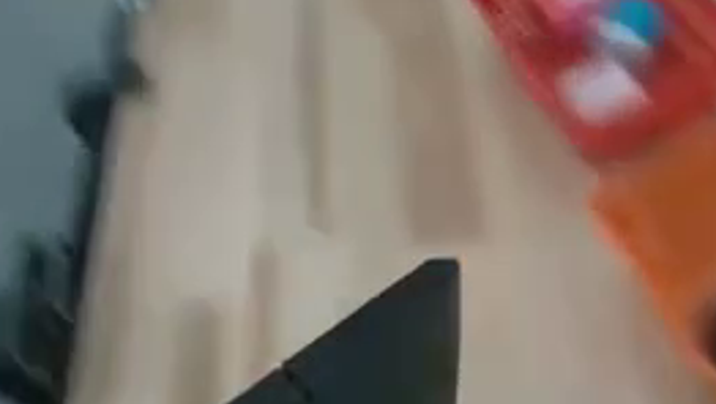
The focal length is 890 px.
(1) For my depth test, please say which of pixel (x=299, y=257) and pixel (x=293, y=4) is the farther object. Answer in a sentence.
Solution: It's pixel (x=293, y=4).
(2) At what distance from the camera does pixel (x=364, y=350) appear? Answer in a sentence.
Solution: That's 0.080 m.
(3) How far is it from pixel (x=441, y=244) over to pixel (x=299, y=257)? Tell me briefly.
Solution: Looks like 0.080 m.
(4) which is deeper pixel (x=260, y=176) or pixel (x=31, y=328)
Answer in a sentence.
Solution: It's pixel (x=260, y=176).
